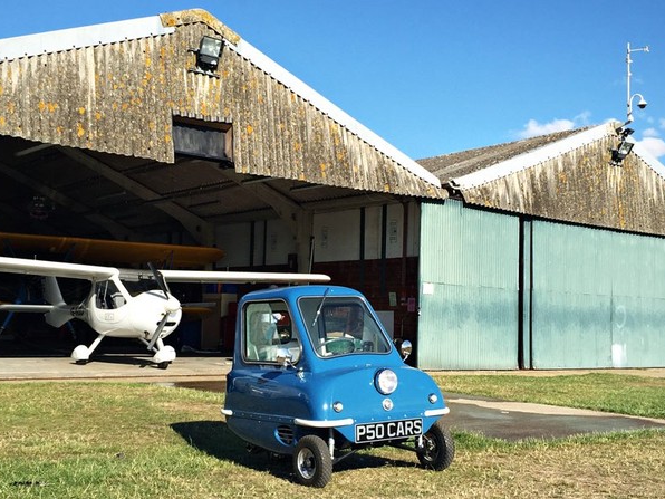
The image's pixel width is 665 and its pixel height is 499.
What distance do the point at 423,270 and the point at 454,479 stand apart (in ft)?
48.8

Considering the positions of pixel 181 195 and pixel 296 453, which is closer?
pixel 296 453

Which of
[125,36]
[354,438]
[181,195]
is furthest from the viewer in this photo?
[181,195]

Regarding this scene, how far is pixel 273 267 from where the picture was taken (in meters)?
27.2

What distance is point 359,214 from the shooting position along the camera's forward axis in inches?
942

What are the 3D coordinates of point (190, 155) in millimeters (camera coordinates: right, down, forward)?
(-3045, -2008, 17725)

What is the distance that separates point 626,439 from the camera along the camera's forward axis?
9299 millimetres

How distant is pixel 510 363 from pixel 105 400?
14315 millimetres

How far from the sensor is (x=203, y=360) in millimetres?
23123

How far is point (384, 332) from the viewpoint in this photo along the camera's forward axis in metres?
7.35

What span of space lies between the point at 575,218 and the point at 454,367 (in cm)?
631

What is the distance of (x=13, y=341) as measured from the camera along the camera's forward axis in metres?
30.9

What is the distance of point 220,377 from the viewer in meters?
17.4

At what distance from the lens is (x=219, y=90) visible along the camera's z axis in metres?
18.0

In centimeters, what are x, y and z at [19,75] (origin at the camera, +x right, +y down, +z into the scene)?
(-585, -326, 1529)

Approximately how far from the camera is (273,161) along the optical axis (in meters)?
18.9

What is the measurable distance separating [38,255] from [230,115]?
29.5 feet

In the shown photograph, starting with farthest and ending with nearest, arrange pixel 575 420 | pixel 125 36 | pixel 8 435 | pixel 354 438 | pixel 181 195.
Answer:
pixel 181 195, pixel 125 36, pixel 575 420, pixel 8 435, pixel 354 438

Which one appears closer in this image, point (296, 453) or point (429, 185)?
point (296, 453)

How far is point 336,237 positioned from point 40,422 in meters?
15.9

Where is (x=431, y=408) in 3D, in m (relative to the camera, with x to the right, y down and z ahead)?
(0.80, 1.29, 6.88)

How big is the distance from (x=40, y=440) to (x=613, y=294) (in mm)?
21638

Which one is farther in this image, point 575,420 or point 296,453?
point 575,420
